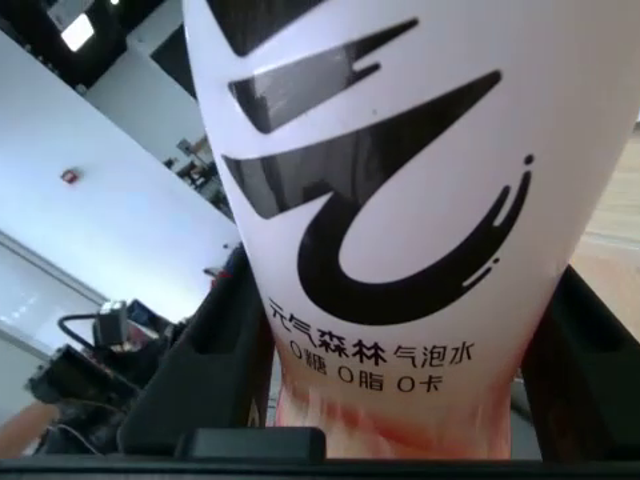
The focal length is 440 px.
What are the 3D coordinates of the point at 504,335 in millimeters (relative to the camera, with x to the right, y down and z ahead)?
(33, 17, 75)

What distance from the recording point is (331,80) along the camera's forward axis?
0.051 m

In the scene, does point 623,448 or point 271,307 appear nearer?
point 623,448

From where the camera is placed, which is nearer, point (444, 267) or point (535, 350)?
point (444, 267)

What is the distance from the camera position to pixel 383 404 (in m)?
0.082

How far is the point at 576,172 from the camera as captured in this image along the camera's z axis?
58mm

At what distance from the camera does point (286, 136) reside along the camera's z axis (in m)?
0.057

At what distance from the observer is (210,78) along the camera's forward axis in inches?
2.37

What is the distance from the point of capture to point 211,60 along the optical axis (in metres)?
0.058

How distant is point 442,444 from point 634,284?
21.6 centimetres

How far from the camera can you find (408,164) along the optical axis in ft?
0.180

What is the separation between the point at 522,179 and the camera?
0.183 feet

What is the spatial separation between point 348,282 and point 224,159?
0.088 ft

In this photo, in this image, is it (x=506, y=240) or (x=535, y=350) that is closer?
(x=506, y=240)

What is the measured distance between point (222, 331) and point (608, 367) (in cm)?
7.1

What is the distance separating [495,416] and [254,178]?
72 millimetres

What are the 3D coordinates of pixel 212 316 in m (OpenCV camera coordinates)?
(-0.021, 0.015, 0.089)

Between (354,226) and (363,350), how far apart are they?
0.025 metres

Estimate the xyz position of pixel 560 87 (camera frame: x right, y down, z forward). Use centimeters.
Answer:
(2.9, -1.8, 4.9)

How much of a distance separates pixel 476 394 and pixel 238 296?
0.052 metres

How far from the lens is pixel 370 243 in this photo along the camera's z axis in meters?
0.062
